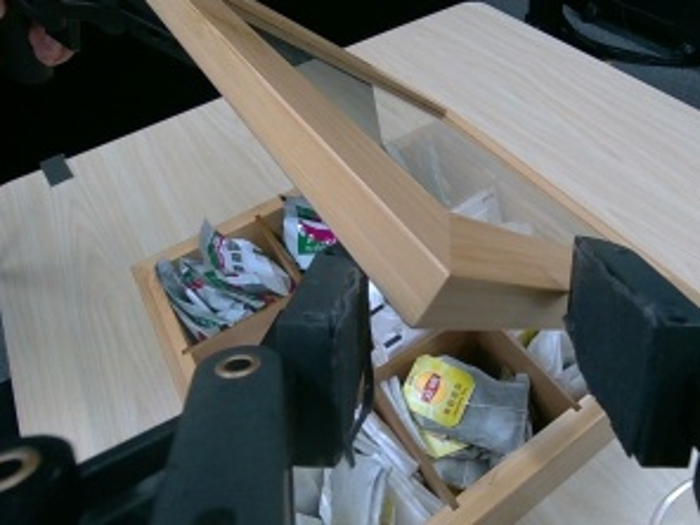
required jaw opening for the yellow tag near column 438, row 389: 31 millimetres.
